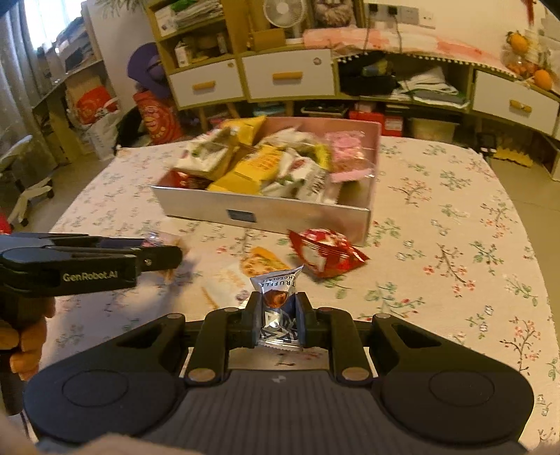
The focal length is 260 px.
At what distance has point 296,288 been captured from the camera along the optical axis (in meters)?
0.217

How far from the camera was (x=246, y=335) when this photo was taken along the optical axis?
0.086 metres

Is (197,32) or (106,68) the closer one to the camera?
(197,32)

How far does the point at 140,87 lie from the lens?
1139mm

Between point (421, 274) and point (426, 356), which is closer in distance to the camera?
point (426, 356)

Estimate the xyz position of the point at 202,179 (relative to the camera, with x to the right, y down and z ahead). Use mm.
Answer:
(-96, -76, 318)

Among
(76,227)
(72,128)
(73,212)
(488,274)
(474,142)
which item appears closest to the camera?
(488,274)

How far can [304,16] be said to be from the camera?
75.3 cm

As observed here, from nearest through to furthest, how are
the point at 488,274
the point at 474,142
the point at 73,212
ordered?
the point at 488,274, the point at 73,212, the point at 474,142

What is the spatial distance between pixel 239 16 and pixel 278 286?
1.149 metres

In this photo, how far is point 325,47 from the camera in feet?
2.479

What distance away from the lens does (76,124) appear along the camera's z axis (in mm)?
1311

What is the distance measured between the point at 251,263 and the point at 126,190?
31.9 centimetres

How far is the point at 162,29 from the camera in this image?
0.820 meters

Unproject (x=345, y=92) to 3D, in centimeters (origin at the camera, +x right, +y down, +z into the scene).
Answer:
(26.3, -56.6, 87.9)

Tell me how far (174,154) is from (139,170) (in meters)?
0.077

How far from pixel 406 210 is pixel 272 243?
5.91 inches

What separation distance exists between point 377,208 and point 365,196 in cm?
2.2

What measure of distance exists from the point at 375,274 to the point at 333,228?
0.183ft

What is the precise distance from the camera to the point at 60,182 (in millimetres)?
1488

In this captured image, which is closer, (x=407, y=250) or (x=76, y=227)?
(x=407, y=250)

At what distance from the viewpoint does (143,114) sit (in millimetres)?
1233

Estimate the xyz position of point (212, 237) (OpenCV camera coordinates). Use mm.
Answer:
(-71, -1, 276)
